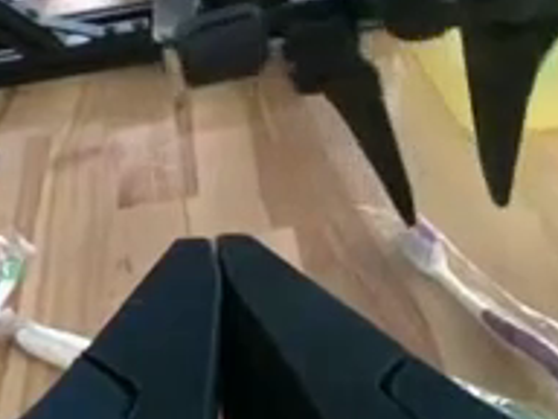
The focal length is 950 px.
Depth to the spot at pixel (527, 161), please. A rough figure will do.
48 cm

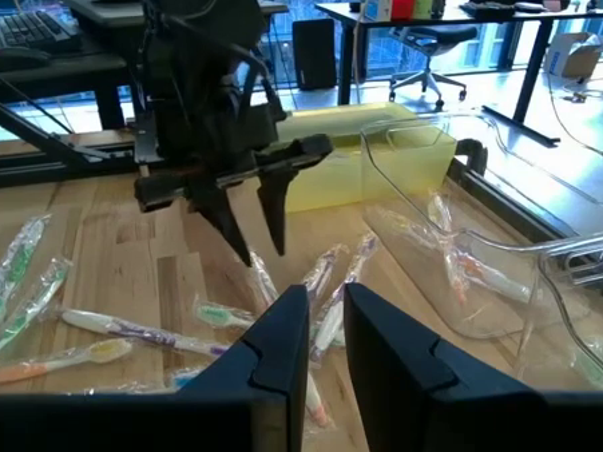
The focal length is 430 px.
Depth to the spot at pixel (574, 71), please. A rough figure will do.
373 cm

